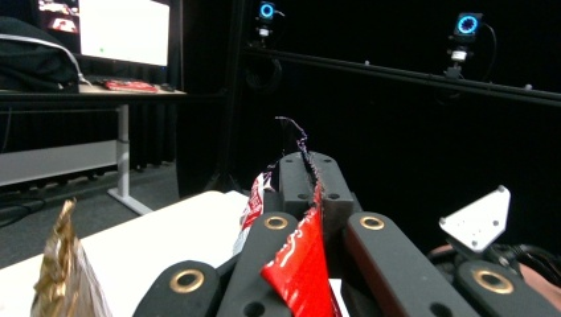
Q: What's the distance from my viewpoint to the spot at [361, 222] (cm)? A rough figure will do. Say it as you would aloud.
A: seven centimetres
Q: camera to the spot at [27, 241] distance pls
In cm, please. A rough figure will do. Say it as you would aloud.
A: one hundred thirty-three centimetres
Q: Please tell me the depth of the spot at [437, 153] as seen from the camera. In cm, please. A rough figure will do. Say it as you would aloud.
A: one hundred fifteen centimetres
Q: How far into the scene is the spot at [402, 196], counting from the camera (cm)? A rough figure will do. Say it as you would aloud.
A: one hundred twenty-six centimetres
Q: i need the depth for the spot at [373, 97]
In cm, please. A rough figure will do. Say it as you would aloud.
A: one hundred twenty-five centimetres
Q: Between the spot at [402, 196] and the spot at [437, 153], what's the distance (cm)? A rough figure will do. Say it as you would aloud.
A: twenty-three centimetres
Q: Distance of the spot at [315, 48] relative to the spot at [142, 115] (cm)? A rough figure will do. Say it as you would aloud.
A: one hundred forty centimetres
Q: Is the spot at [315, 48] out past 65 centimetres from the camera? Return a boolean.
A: true
